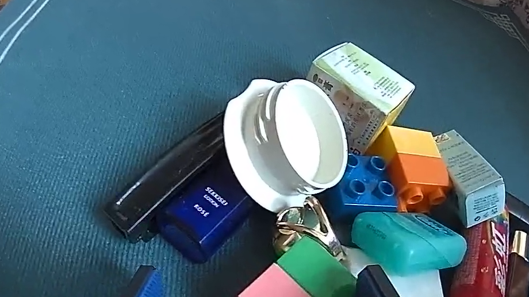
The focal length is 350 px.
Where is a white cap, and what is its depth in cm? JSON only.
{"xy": [286, 147], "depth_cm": 13.7}
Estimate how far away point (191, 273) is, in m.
0.142
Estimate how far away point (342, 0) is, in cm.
34.3
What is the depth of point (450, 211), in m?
0.170
